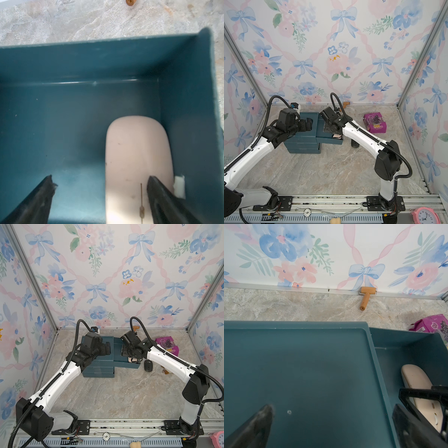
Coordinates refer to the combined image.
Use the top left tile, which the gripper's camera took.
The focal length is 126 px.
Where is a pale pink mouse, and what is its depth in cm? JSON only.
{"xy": [137, 155], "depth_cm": 11.0}
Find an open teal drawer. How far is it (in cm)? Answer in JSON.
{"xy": [67, 58], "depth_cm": 9.7}
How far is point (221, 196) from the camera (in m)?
0.064
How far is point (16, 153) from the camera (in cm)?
13.2
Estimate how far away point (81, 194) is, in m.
0.126
